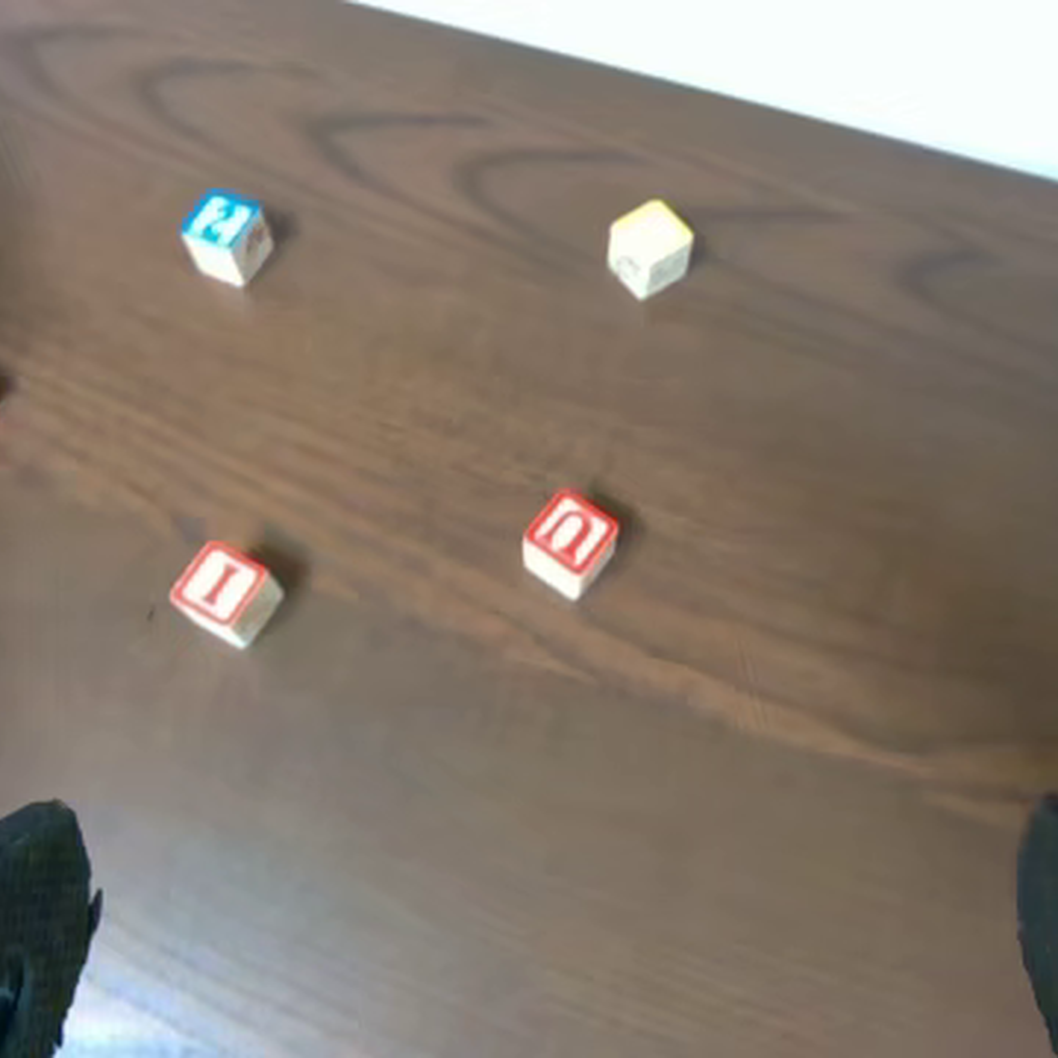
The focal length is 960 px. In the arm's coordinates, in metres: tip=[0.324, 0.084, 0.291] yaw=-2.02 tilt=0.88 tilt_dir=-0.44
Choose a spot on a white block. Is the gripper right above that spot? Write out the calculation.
White block: at (648, 254)
Where the gripper would land: (547, 953)
Gap right in the image ≈ 0.047 m
Gap up in the image ≈ 0.310 m
Image right, in the arm's axes = (cos(yaw), sin(yaw)) = (cos(-2.02), sin(-2.02)) = (-0.434, -0.901)
Image up, in the arm's axes = (-sin(yaw), cos(yaw)) = (0.901, -0.434)
Move = gap right × image right + gap up × image up = 0.047 × (-0.434, -0.901) + 0.310 × (0.901, -0.434) = (0.259, -0.177) m
New position = tip + move = (0.324, 0.084) + (0.259, -0.177) = (0.583, -0.093) m
Distance to move = √(0.259² + (-0.177)²) = 0.314 m
Lined up (within 0.02 m)? 0.314 ≥ 0.02, so no
